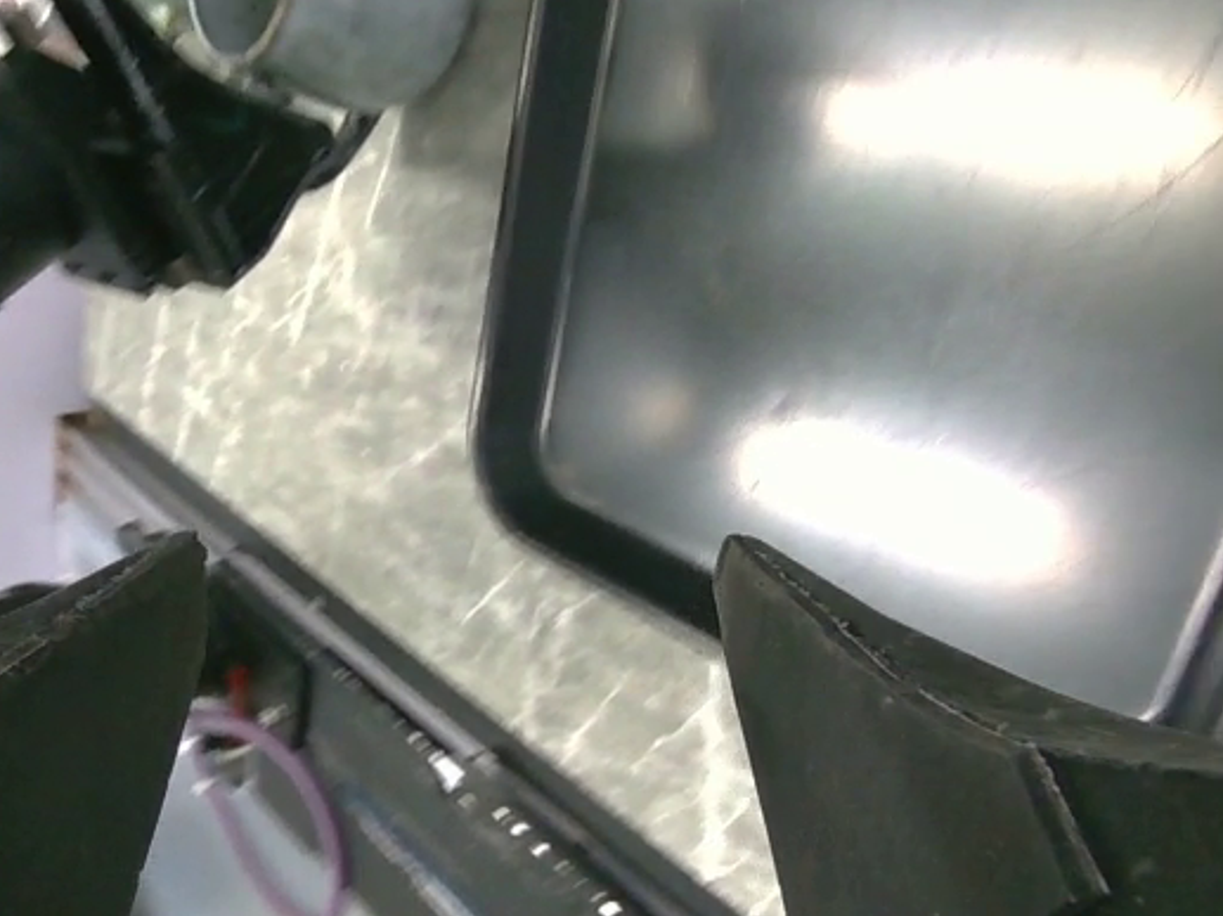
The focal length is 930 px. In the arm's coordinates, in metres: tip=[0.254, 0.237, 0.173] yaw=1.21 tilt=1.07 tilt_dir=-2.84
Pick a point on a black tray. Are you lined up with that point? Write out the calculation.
Black tray: at (755, 282)
Where the gripper would land, going straight down: (917, 466)
Gap right in the picture ≈ -0.051 m
Gap up in the picture ≈ 0.051 m
Picture right, in the arm's axes = (cos(yaw), sin(yaw)) = (cos(1.21), sin(1.21)) = (0.353, 0.936)
Picture up, in the arm's axes = (-sin(yaw), cos(yaw)) = (-0.936, 0.353)
Move = gap right × picture right + gap up × picture up = -0.051 × (0.353, 0.936) + 0.051 × (-0.936, 0.353) = (-0.066, -0.030) m
Goal = tip + move = (0.254, 0.237) + (-0.066, -0.030) = (0.188, 0.207) m
Distance to move = √((-0.066)² + (-0.030)²) = 0.072 m
Lined up (within 0.02 m)? 0.072 ≥ 0.02, so no
